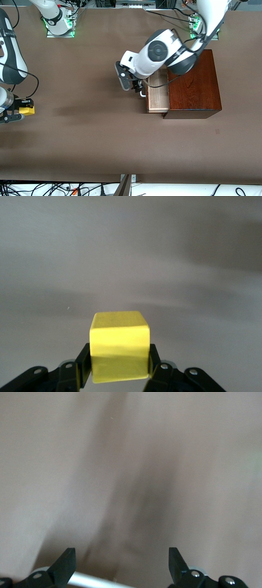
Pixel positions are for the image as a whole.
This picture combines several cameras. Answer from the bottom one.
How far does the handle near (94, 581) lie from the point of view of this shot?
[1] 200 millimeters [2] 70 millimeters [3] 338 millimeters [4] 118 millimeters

3

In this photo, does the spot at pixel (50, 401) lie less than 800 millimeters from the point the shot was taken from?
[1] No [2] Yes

2

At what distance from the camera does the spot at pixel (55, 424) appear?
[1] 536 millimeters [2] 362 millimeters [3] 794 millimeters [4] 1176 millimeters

2

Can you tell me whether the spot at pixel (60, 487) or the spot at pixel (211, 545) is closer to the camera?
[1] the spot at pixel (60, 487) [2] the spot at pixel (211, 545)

1

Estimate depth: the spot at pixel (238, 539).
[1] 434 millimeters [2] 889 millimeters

1

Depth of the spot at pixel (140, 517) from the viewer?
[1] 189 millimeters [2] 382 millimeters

2

